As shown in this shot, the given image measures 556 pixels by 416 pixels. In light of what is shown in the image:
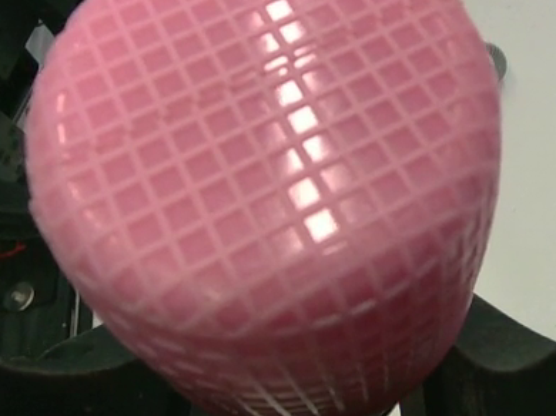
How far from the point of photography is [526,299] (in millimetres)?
487

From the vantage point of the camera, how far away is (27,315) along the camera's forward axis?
589mm

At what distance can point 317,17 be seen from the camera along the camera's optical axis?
65 millimetres

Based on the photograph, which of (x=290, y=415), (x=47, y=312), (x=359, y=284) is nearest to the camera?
(x=359, y=284)

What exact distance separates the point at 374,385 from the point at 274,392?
13 mm

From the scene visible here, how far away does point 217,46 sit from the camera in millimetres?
65

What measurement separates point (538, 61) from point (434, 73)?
0.609 meters

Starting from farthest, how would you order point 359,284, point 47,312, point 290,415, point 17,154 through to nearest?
point 47,312
point 17,154
point 290,415
point 359,284

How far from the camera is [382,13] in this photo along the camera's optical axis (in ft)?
0.210

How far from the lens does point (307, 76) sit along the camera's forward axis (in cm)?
6.2

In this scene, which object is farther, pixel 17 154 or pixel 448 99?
pixel 17 154

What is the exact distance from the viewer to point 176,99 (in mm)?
63

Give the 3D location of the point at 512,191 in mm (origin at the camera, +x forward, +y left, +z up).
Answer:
(531, -231, 16)

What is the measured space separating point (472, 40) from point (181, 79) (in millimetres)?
35

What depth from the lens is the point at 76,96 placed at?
6.5cm

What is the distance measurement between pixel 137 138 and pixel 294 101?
17 millimetres

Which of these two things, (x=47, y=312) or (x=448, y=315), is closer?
(x=448, y=315)

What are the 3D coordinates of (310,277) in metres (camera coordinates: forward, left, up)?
(0.055, -0.003, -0.007)

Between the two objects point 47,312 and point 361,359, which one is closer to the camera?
point 361,359

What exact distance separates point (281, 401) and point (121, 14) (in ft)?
0.167

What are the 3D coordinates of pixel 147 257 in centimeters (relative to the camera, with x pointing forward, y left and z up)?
(5.8, 1.3, -0.5)

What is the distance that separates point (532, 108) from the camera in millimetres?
563
